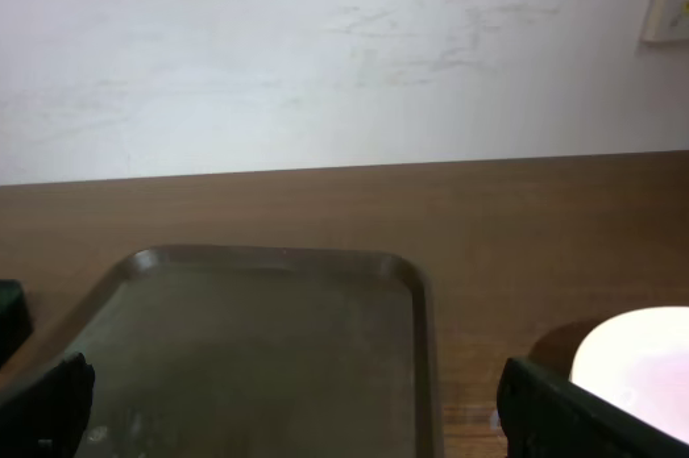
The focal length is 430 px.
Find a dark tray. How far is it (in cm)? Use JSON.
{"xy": [257, 346], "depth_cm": 33.3}
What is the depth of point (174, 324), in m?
0.37
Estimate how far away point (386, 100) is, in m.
0.58
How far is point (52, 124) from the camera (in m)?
0.64
